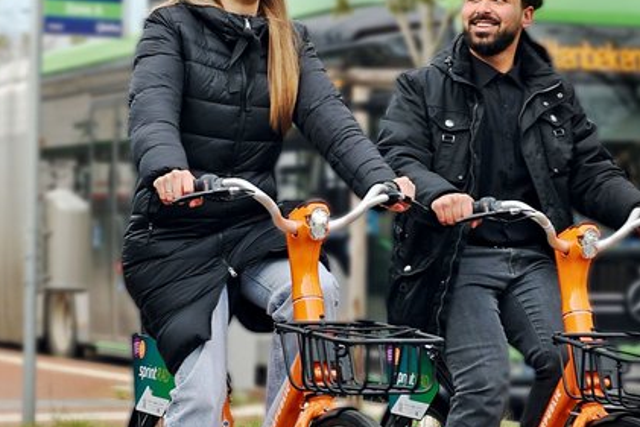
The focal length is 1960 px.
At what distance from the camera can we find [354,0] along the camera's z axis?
1526 centimetres

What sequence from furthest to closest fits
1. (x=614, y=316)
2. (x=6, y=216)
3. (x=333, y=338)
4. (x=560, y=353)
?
(x=6, y=216) → (x=614, y=316) → (x=560, y=353) → (x=333, y=338)

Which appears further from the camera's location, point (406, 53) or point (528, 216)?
point (406, 53)

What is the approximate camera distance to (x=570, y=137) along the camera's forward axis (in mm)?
5331

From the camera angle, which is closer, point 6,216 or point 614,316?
point 614,316

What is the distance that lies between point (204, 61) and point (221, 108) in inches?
5.2

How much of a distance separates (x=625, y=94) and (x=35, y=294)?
17.2 ft

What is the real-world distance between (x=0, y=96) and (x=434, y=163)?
1606 centimetres

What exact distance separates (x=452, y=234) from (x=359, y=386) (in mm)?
921

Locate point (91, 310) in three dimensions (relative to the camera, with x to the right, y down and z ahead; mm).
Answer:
(-2146, 916, 18406)

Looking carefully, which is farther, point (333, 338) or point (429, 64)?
point (429, 64)

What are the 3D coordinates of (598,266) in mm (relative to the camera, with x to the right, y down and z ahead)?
(1942, 371, 13733)

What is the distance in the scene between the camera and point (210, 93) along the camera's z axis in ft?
16.4

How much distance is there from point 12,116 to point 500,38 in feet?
51.4

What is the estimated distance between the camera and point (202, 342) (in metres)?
4.99

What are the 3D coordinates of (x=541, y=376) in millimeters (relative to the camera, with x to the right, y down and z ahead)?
(584, 428, 5176)

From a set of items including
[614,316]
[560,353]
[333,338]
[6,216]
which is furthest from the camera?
[6,216]

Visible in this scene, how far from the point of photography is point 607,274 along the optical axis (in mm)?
13814

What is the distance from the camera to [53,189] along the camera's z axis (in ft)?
62.2

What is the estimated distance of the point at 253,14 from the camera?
203 inches

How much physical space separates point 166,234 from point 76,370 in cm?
1191

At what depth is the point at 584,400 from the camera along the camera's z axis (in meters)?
4.73

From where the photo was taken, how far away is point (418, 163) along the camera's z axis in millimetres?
5194
